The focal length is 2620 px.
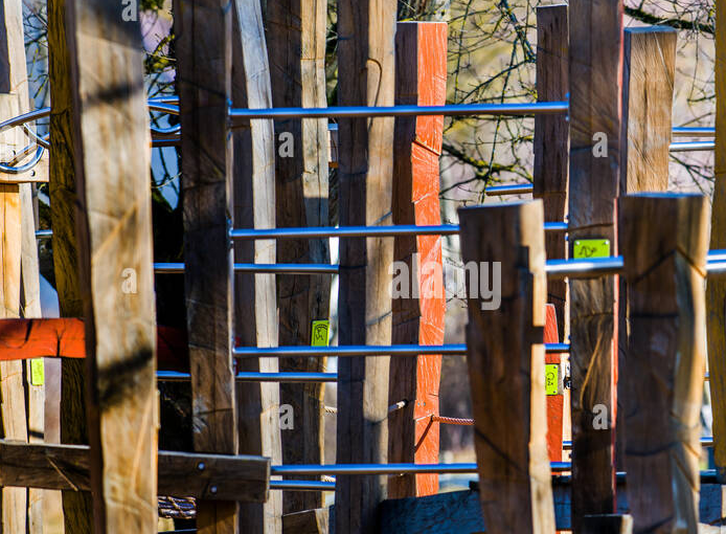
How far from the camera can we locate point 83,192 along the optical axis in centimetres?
745

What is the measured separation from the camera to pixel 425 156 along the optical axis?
475 inches

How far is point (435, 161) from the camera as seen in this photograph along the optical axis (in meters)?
12.2

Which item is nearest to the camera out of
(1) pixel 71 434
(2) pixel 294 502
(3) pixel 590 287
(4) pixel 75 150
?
(4) pixel 75 150

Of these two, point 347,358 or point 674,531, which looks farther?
point 347,358

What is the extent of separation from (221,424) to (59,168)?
7.33 feet

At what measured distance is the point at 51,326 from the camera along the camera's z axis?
426 inches

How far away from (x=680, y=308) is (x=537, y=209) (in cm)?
55

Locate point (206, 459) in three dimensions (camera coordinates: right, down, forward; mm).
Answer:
(-542, 665, 9094)

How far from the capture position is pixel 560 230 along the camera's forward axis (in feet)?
36.4

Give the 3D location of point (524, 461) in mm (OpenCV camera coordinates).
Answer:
(449, 539, 7264)

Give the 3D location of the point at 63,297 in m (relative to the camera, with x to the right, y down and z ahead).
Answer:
(-1.32, 0.14, 11.64)

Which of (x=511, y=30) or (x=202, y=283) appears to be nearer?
(x=202, y=283)

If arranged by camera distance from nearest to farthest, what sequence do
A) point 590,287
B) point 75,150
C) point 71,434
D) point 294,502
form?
point 75,150, point 590,287, point 71,434, point 294,502

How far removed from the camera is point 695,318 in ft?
24.3

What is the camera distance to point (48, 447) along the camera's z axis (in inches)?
381

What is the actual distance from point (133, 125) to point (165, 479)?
1.90m

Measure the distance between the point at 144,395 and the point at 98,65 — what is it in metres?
0.95

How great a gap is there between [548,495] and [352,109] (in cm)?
336

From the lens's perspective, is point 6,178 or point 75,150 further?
point 6,178

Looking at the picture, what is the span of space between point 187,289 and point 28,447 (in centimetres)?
87

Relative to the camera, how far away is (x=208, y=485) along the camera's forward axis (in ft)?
30.0

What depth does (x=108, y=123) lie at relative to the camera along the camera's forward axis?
295 inches
